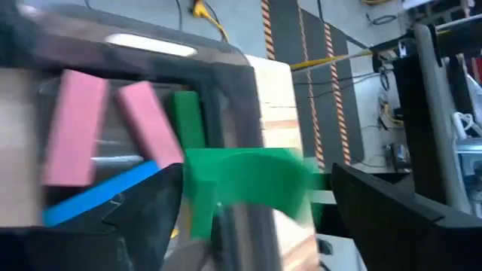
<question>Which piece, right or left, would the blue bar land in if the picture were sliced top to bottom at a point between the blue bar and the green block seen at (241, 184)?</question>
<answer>left</answer>
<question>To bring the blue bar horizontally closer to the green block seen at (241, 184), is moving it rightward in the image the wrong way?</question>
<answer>no</answer>
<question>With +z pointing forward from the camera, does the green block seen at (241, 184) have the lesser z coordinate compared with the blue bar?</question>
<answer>yes</answer>
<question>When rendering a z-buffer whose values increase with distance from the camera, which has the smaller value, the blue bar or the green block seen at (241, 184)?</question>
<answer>the green block</answer>
